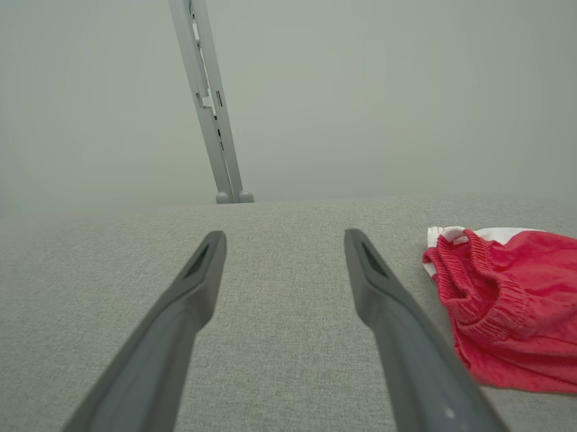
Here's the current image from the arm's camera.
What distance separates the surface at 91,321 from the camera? 273 mm
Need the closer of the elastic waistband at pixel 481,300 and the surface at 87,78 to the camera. the elastic waistband at pixel 481,300
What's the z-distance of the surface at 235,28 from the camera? 624 mm
